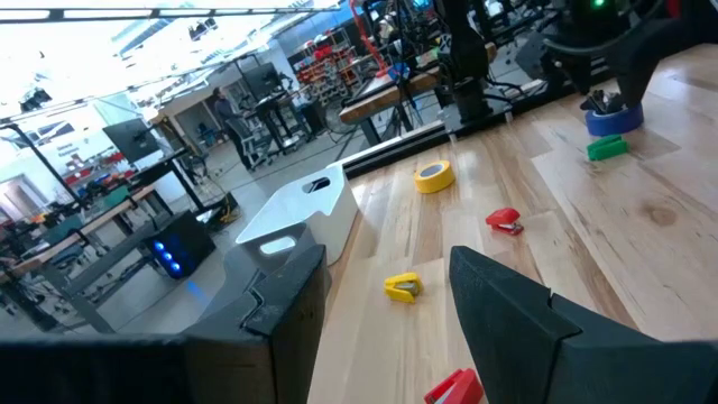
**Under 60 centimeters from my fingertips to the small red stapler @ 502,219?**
Yes.

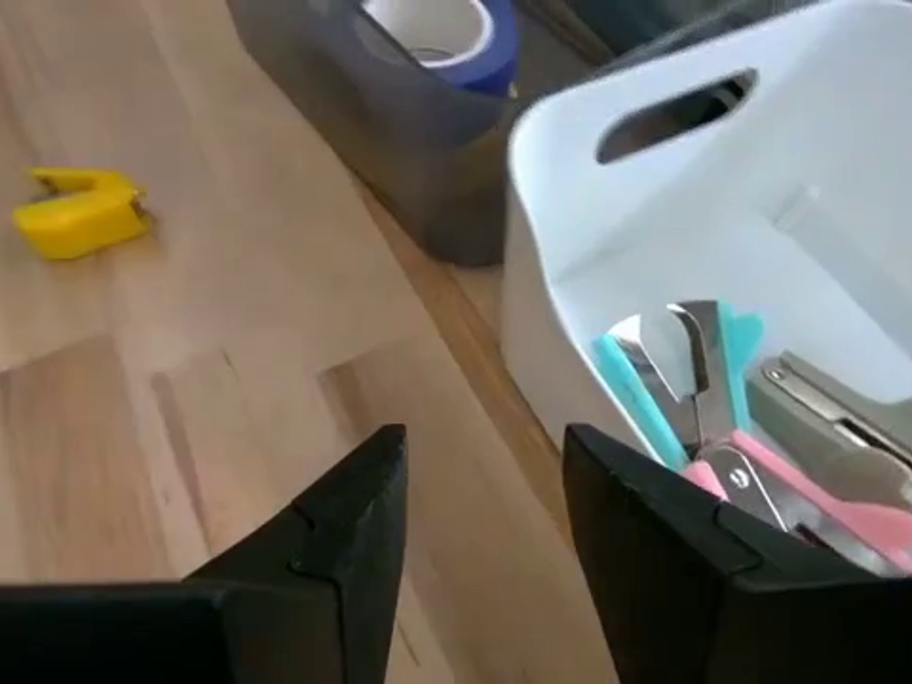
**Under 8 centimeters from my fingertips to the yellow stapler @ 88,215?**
No.

